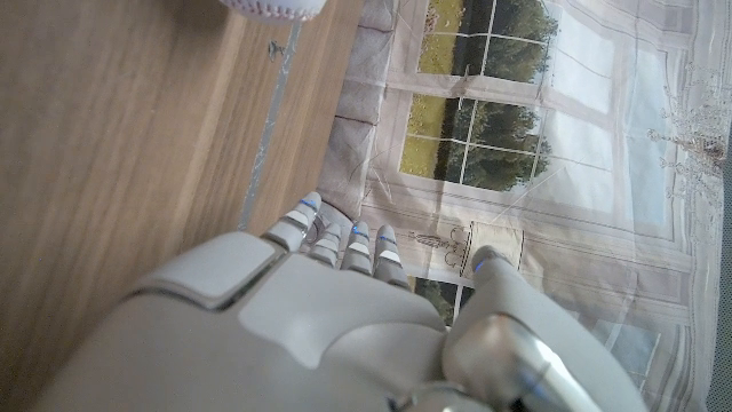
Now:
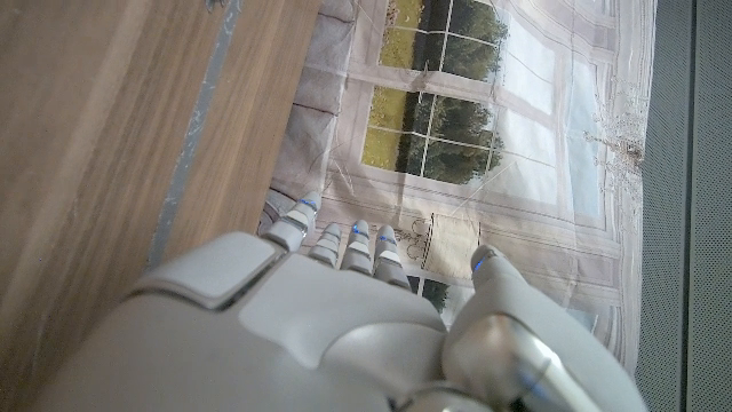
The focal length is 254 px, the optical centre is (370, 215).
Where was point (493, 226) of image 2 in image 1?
[538, 234]
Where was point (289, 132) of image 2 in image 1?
[331, 143]
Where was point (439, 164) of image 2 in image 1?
[480, 170]
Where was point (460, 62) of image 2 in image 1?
[503, 64]
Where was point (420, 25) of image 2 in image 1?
[460, 29]
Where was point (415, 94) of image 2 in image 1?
[455, 100]
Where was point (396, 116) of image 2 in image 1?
[434, 123]
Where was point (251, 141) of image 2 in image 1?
[300, 160]
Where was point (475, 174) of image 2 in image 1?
[518, 181]
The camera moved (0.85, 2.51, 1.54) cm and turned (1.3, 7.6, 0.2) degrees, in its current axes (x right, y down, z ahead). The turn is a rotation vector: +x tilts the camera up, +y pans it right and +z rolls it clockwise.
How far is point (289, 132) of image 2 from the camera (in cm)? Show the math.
In image 1: (331, 143)
Lens distortion: small
Without the rotation = (331, 143) rotated by (-1.3, -7.6, -0.2) degrees = (296, 147)
Disparity in y = 147 − 132 = 15 px
Pixels from centre = 147 − 215 = -68 px
Depth = (focal length × move down − pixels from centre × move ahead) ÷ disparity = (254 × 2.51 − (-68) × 1.54) ÷ 15 = (637.54 − (-104.72)) ÷ 15 = 742.26 ÷ 15 = 49.5 cm
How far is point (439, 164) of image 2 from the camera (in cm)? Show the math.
In image 1: (480, 170)
Lens distortion: small
Without the rotation = (480, 170) rotated by (-1.3, -7.6, -0.2) degrees = (441, 178)
Disparity in y = 178 − 164 = 14 px
Pixels from centre = 178 − 215 = -37 px
Depth = (focal length × move down − pixels from centre × move ahead) ÷ disparity = (254 × 2.51 − (-37) × 1.54) ÷ 14 = (637.54 − (-56.98)) ÷ 14 = 694.52 ÷ 14 = 49.6 cm
